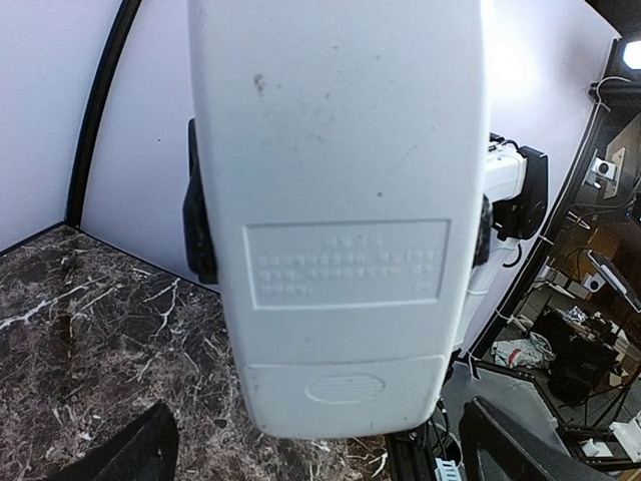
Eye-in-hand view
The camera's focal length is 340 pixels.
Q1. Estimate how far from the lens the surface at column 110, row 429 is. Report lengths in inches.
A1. 11.7 inches.

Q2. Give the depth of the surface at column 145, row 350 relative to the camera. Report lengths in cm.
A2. 43.3 centimeters.

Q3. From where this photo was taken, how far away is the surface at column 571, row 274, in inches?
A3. 26.6 inches.

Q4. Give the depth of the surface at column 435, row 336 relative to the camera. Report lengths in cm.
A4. 7.3 centimeters.

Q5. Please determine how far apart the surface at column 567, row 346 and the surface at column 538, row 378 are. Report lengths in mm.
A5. 476 millimeters.

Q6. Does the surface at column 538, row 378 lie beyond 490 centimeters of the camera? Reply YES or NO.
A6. NO.

